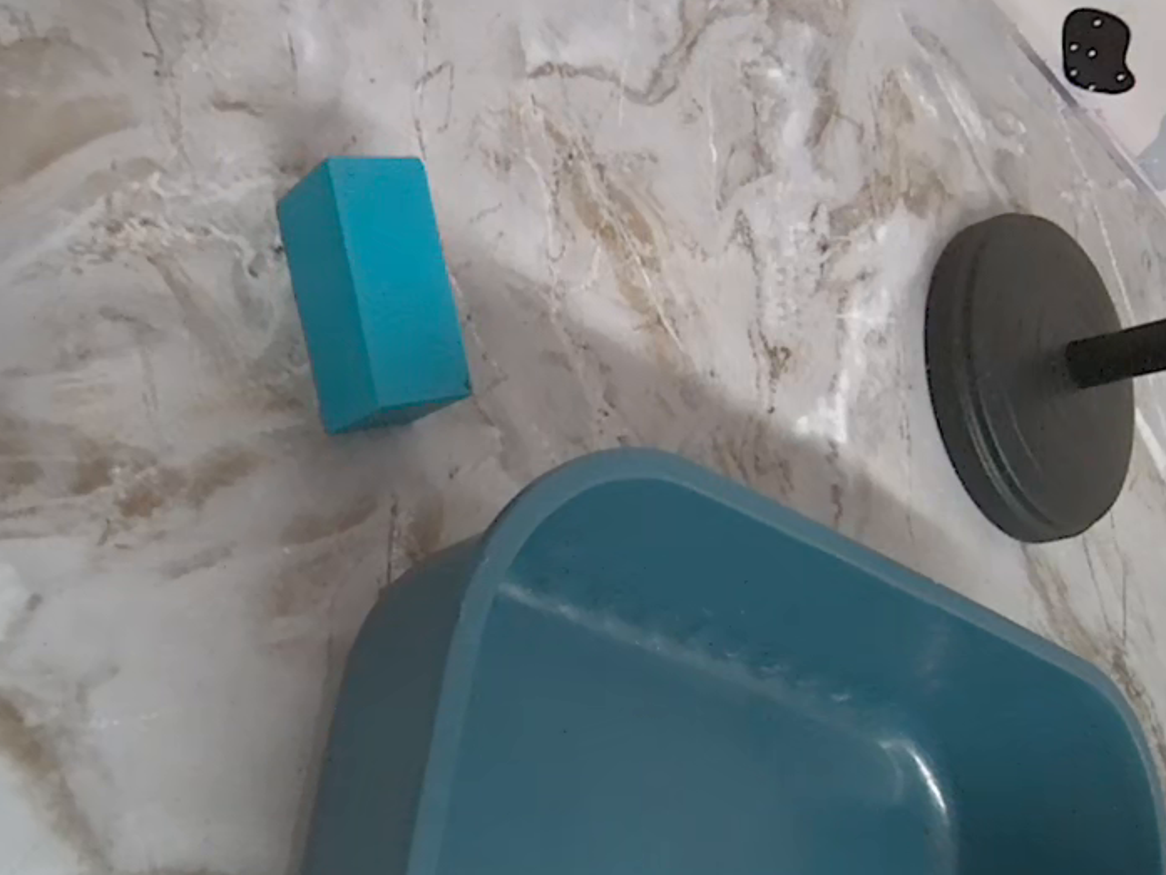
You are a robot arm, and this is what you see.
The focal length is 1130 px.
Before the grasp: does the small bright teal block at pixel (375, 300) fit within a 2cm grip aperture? no
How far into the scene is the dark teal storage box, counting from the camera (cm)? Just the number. 29.6
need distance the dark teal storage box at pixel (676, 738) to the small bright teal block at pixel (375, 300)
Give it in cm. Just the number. 13.5
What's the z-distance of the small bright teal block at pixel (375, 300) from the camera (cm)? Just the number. 23.4
